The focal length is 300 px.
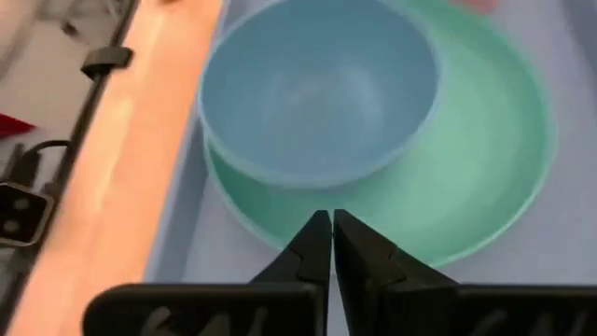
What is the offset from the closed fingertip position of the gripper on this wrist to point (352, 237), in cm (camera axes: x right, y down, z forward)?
(0.4, 0.0, -2.8)

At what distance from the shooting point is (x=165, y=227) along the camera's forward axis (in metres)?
0.218

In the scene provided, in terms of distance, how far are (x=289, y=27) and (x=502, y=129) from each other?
177 millimetres

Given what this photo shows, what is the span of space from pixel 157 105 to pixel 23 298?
0.192m

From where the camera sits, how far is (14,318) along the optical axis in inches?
9.05

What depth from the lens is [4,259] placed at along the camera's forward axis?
9.89 inches

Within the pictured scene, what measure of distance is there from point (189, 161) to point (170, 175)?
0.032 metres

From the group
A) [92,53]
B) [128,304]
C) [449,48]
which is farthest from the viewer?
[92,53]

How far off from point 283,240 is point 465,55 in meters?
0.215

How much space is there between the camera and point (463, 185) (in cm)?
21.7

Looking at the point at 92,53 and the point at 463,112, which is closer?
the point at 463,112

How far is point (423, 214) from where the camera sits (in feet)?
0.698

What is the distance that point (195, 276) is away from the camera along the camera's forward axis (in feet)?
0.720

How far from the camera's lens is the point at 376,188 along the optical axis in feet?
0.737

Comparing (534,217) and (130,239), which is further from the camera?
(130,239)

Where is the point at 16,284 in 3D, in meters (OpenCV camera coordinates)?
(-0.229, 0.093, 0.242)

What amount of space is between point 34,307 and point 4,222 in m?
0.069

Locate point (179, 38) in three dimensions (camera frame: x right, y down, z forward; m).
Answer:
(-0.136, -0.147, 0.338)

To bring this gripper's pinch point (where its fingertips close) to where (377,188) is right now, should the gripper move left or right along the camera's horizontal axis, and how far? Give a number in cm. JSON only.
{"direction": "right", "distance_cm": 4.7}

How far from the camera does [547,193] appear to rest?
0.206 m

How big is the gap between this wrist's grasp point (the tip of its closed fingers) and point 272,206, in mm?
112

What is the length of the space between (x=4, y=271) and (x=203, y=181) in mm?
181

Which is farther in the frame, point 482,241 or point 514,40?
point 514,40

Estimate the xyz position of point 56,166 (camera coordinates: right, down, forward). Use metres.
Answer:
(-0.235, -0.003, 0.288)

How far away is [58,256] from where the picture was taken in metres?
0.247

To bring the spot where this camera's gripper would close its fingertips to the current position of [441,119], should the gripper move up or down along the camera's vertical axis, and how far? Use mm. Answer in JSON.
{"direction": "up", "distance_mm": 58}

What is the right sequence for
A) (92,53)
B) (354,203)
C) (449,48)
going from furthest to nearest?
1. (92,53)
2. (449,48)
3. (354,203)
